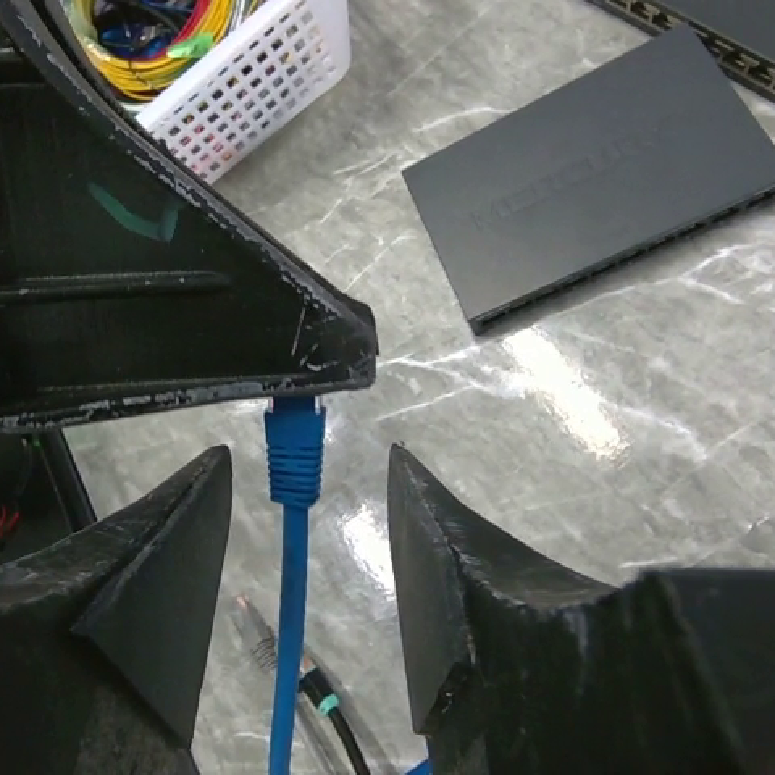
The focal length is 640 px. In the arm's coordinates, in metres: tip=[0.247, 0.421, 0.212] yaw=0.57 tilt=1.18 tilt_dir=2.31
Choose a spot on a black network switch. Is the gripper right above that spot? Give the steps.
Black network switch: pixel (648, 149)
Spot straight below the gripper: (305, 463)
Offset right in the picture ≈ 0.105 m
Offset up in the picture ≈ 0.174 m
Picture right, in the arm's axes = (cos(yaw), sin(yaw)) = (cos(0.57), sin(0.57)) = (0.842, 0.540)
Picture up, in the arm's axes = (-sin(yaw), cos(yaw)) = (-0.540, 0.842)
Move = offset right * picture right + offset up * picture up = 0.105 * (0.842, 0.540) + 0.174 * (-0.540, 0.842) = (-0.006, 0.203) m
New position = tip + move = (0.247, 0.421) + (-0.006, 0.203) = (0.241, 0.624) m
Length of the move = sqrt((-0.006)^2 + 0.203^2) = 0.203 m
Lined up (within 0.02 m)? 0.203 >= 0.02, so no
